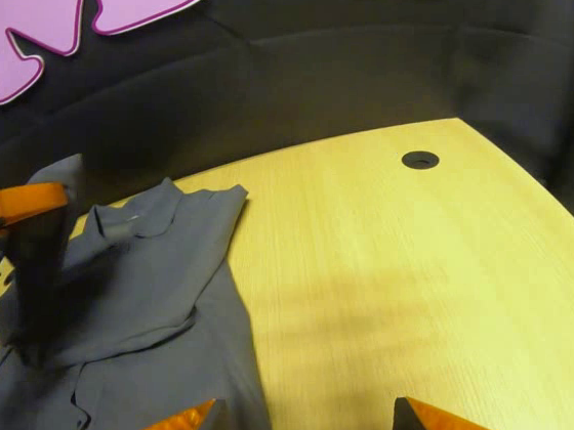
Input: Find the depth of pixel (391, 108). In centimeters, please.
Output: 52.2 centimeters
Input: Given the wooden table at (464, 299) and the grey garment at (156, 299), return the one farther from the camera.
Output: The grey garment
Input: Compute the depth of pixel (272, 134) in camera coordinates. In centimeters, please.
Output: 54.1 centimeters
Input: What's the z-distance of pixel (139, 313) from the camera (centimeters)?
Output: 31.4 centimeters
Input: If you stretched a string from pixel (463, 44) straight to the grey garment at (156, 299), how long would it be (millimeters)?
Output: 613 millimeters
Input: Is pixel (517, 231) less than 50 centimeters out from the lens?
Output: Yes
